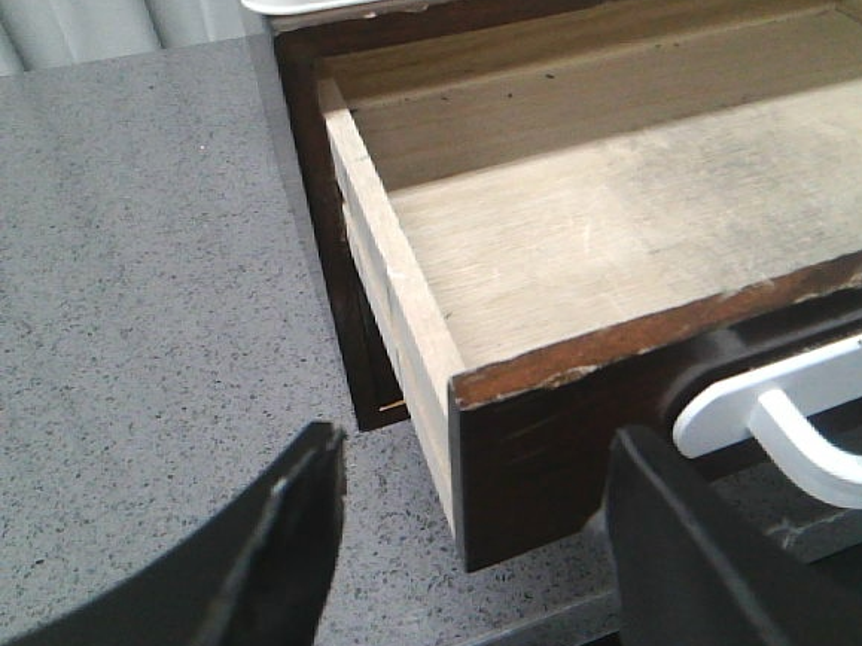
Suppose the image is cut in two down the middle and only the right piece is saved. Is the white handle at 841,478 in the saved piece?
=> yes
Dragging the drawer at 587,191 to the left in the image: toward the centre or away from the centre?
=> toward the centre
